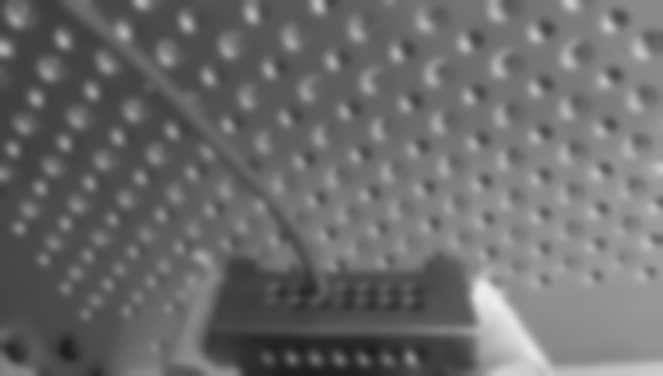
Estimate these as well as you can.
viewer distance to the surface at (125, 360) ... 36 cm
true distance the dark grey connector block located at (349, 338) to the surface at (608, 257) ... 20 cm
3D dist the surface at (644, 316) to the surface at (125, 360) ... 24 cm
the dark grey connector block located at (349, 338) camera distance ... 11 cm
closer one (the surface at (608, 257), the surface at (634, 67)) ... The surface at (634, 67)
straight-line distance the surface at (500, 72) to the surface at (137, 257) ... 17 cm
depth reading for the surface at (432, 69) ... 23 cm
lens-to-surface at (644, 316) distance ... 31 cm
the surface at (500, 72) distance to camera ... 23 cm
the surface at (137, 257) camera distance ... 30 cm
